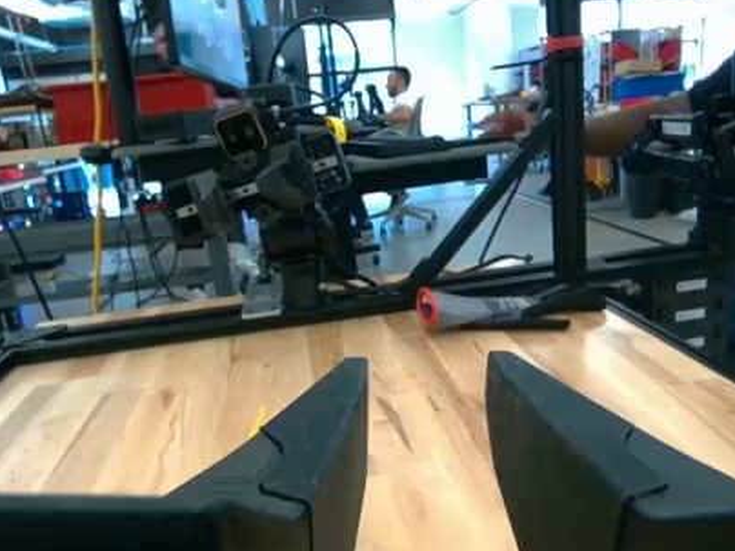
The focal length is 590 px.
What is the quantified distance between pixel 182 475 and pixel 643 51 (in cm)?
538.5

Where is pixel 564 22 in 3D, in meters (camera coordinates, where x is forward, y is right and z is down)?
(0.709, 0.240, -0.307)

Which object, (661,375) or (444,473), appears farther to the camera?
(661,375)

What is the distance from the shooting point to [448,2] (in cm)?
503.1

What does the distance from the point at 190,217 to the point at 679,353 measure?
0.504 m

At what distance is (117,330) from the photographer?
78.1 cm

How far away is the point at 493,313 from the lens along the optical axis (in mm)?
688

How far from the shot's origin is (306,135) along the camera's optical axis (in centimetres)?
62.0

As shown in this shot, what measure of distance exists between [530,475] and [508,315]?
62.1cm

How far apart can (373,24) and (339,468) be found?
17.998 ft

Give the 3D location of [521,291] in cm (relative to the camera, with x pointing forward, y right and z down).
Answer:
(76.5, 20.0, 2.1)

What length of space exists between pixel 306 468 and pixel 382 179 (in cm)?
110.4

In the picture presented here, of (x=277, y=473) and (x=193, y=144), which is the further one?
(x=193, y=144)

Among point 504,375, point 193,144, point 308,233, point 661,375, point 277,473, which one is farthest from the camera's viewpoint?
point 193,144

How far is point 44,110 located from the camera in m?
2.172

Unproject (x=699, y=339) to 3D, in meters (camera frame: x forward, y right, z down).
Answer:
(0.832, 0.477, 0.092)

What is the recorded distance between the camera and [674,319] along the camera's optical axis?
0.823 m

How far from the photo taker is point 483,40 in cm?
505.3

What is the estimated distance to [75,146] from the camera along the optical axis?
205.9 cm

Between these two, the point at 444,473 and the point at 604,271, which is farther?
the point at 604,271

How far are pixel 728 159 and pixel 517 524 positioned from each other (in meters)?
0.844

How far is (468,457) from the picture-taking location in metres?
0.445

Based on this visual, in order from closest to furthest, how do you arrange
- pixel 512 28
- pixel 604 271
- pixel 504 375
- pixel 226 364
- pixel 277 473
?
1. pixel 277 473
2. pixel 504 375
3. pixel 226 364
4. pixel 604 271
5. pixel 512 28
